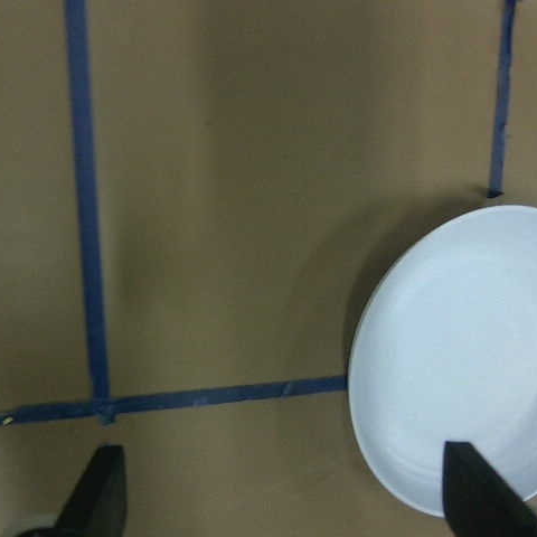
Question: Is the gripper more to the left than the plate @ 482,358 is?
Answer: Yep.

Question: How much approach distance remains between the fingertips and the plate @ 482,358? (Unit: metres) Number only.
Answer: 0.184

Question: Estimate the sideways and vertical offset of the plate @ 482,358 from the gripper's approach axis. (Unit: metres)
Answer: 0.148 to the right, then 0.022 down

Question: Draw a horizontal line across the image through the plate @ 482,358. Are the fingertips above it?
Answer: Nope.

